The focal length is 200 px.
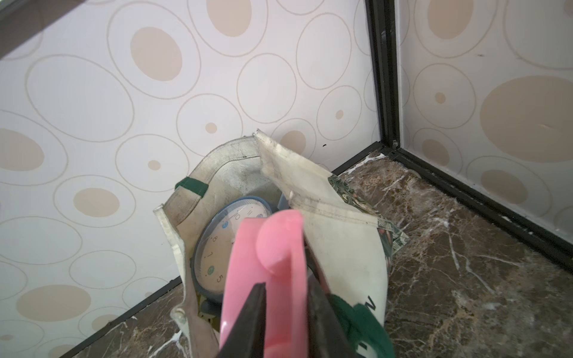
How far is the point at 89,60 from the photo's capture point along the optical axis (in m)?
0.246

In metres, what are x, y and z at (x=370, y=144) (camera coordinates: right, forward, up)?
(0.202, 0.475, 0.073)

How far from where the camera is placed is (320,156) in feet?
1.469

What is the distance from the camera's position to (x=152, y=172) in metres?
0.342

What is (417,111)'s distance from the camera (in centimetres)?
37.9

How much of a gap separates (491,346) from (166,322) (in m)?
0.476

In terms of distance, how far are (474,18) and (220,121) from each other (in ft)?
1.164

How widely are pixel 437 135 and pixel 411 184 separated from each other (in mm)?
104

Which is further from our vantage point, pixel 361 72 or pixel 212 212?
pixel 361 72

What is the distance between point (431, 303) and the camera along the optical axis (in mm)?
240

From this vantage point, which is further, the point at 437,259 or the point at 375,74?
the point at 375,74

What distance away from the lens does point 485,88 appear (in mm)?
257

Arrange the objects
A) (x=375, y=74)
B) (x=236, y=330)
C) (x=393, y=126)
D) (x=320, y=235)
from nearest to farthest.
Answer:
(x=236, y=330)
(x=320, y=235)
(x=375, y=74)
(x=393, y=126)

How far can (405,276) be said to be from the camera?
269 millimetres

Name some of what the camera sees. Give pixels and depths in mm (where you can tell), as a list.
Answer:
- blue-rimmed round clock (217, 248)
- pink alarm clock (269, 248)
- canvas bag (341, 235): 198 mm

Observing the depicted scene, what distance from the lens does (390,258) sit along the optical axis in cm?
24.6

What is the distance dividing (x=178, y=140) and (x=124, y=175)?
103mm

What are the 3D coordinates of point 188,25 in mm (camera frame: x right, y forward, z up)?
(-126, 262, 186)
